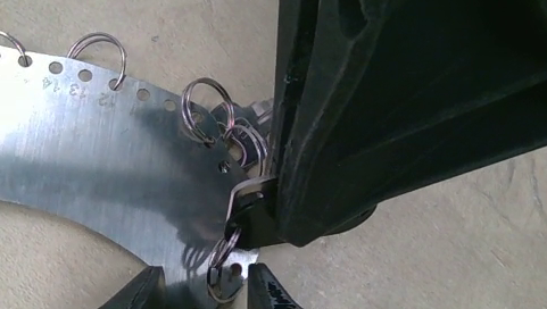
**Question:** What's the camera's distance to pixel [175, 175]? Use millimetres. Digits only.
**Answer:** 160

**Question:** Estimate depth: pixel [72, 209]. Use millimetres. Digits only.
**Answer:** 147

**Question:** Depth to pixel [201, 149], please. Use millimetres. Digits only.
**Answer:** 166

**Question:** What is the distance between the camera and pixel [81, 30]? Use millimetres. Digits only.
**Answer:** 172

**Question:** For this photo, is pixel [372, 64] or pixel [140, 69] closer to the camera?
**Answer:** pixel [372, 64]

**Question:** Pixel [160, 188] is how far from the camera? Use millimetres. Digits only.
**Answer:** 158

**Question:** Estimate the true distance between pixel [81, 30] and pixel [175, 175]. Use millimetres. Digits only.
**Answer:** 64

